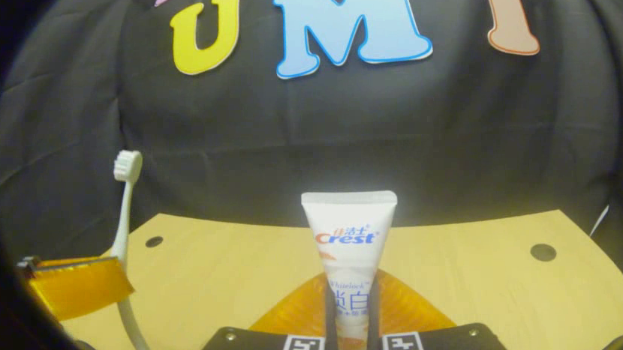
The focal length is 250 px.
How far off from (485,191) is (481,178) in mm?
39

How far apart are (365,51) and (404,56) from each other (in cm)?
8.3

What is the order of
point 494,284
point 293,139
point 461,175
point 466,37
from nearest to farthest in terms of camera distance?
point 494,284
point 466,37
point 461,175
point 293,139

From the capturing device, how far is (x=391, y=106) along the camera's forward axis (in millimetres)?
458

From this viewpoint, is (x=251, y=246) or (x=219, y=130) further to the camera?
(x=219, y=130)

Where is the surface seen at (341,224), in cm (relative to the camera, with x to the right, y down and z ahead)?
(1.2, 2.4, 9.8)

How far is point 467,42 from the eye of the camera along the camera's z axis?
34.3 cm

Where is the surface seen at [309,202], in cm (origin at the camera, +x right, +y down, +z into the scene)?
(-0.1, 1.3, 10.2)

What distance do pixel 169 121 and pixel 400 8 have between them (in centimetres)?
75.3

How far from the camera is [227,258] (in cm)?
43.8

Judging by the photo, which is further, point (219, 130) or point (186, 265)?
point (219, 130)

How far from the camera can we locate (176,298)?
1.058ft

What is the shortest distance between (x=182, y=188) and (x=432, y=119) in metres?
0.78

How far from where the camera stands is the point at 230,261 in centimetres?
43.0

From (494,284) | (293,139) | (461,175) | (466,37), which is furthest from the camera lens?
(293,139)

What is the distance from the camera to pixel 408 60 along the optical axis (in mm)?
408

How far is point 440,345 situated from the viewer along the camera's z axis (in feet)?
0.18

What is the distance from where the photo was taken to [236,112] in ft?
1.96

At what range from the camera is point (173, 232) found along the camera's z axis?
1.806 ft

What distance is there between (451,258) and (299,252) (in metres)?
0.28

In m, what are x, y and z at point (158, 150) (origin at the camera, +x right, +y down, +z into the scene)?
(-0.547, -0.093, 0.720)

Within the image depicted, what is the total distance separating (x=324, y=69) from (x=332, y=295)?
0.50 meters
